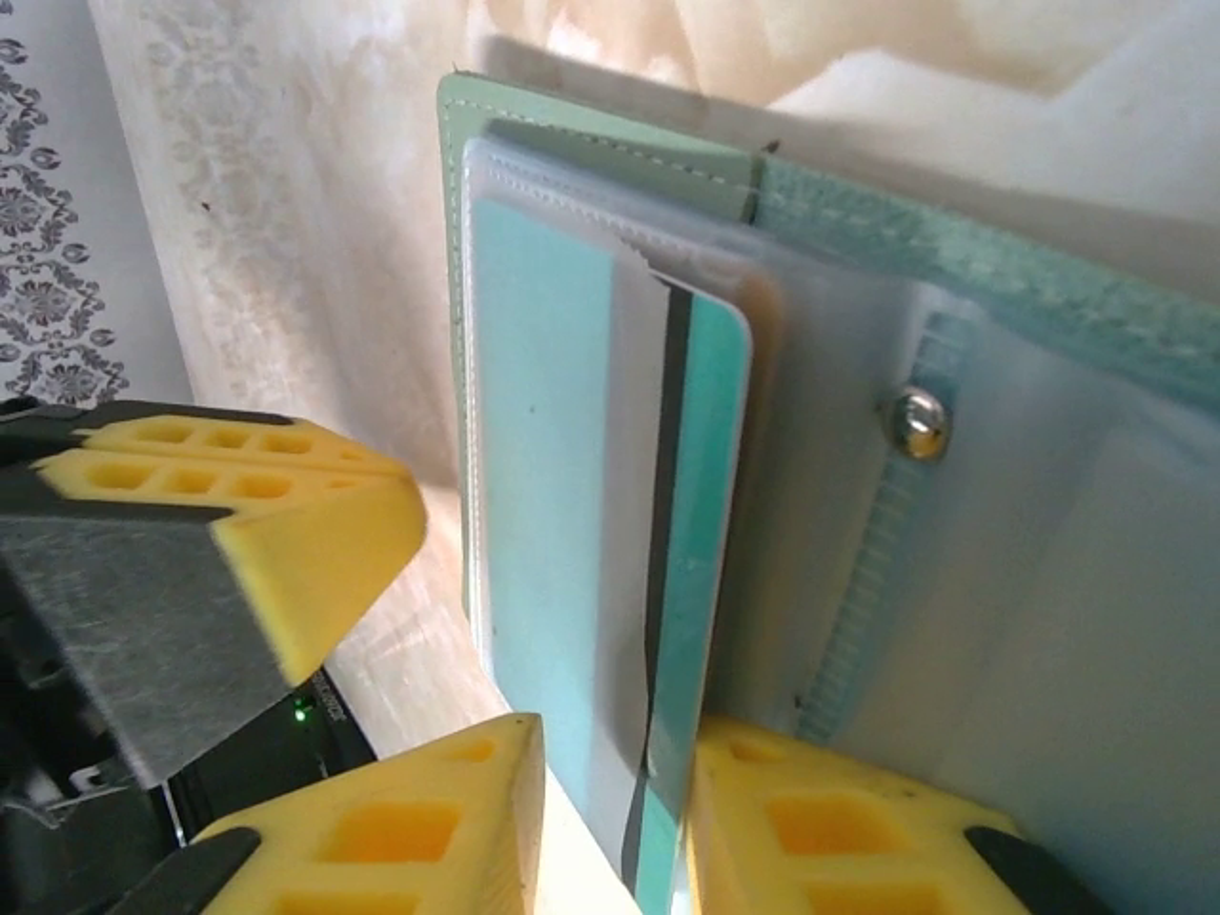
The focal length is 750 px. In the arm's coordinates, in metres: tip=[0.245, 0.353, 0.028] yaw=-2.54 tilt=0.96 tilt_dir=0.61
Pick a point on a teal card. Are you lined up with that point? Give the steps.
Teal card: pixel (710, 479)
Spot straight below the gripper: (633, 738)
Offset right in the image ≈ 0.010 m
Offset up in the image ≈ 0.041 m
Image right, in the arm's axes = (cos(yaw), sin(yaw)) = (cos(-2.54), sin(-2.54)) = (-0.824, -0.566)
Image up, in the arm's axes = (-sin(yaw), cos(yaw)) = (0.566, -0.824)
Move = offset right × image right + offset up × image up = 0.010 × (-0.824, -0.566) + 0.041 × (0.566, -0.824) = (0.015, -0.039) m
Target = tip + move = (0.245, 0.353) + (0.015, -0.039) = (0.260, 0.314) m
Distance to move = √(0.015² + (-0.039)²) = 0.042 m
Lined up (within 0.02 m)? 0.042 ≥ 0.02, so no
